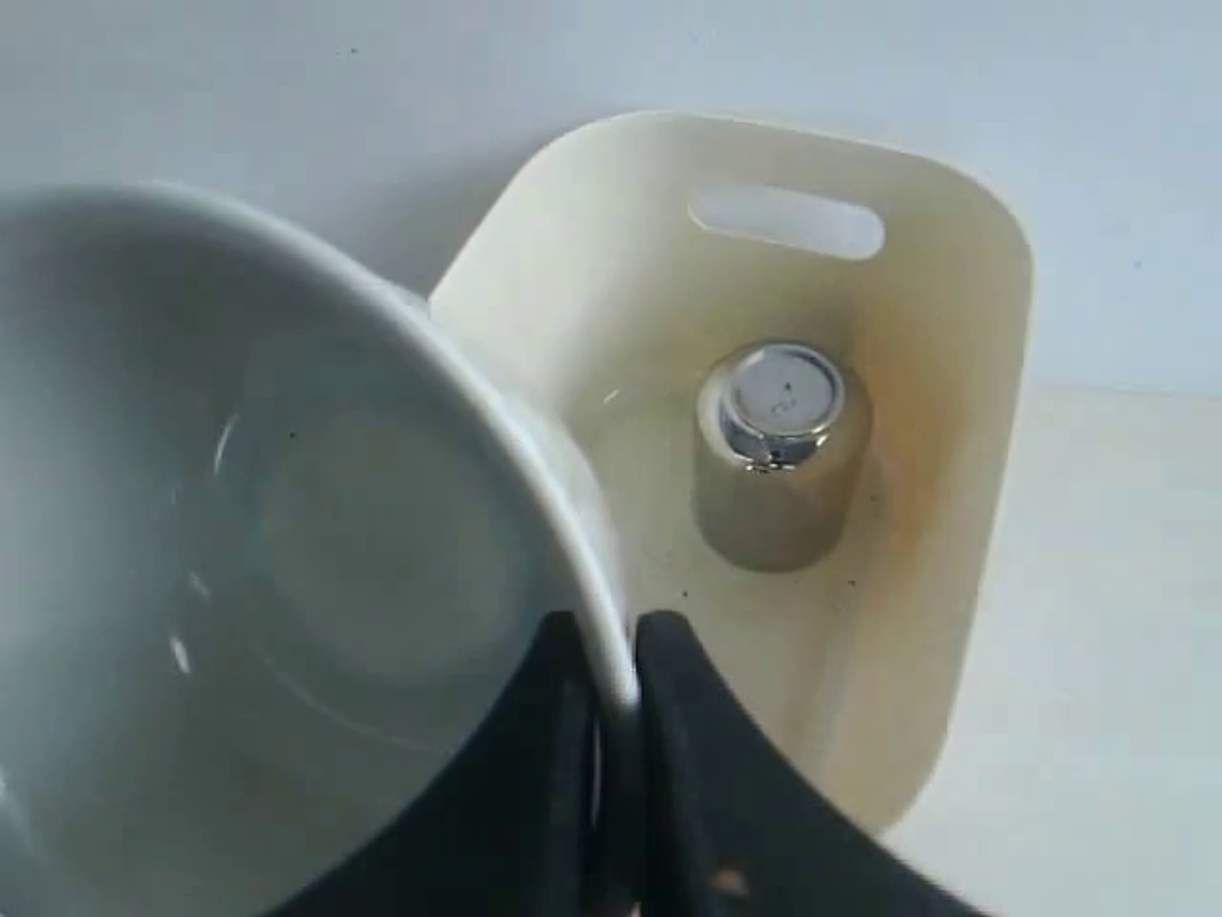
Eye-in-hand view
> I'm curious how wide the shiny steel cup @ <783, 415> is.
Options: 1.3 centimeters | 2.9 centimeters | 6.1 centimeters | 0.6 centimeters
6.1 centimeters
> From this vantage point, how far off is the tall cream plastic bin?
Options: 39.5 centimeters | 61.5 centimeters | 25.4 centimeters
39.5 centimeters
> Could you estimate how far the shiny steel cup @ <783, 415> is from the camera?
Options: 60.8 centimeters | 18.6 centimeters | 33.6 centimeters | 110.0 centimeters
33.6 centimeters
> Figure out the length of the shiny steel cup @ <783, 415>.
Options: 2.5 centimeters | 1.3 centimeters | 9.4 centimeters | 4.9 centimeters
9.4 centimeters
